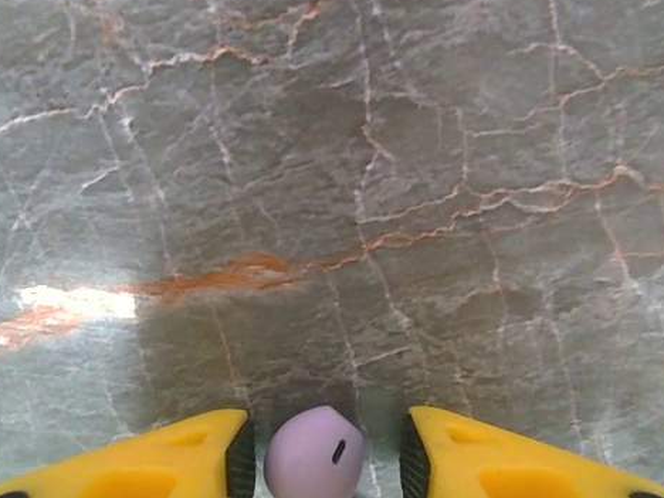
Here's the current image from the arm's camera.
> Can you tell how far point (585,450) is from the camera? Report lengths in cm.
Roughly 9.6 cm
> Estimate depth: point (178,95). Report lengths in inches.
Roughly 2.9 in
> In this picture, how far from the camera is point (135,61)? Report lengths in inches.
Roughly 2.8 in
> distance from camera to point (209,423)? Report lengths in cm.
Roughly 8.4 cm
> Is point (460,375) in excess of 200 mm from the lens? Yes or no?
No
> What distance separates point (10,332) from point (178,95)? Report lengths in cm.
Roughly 4.7 cm
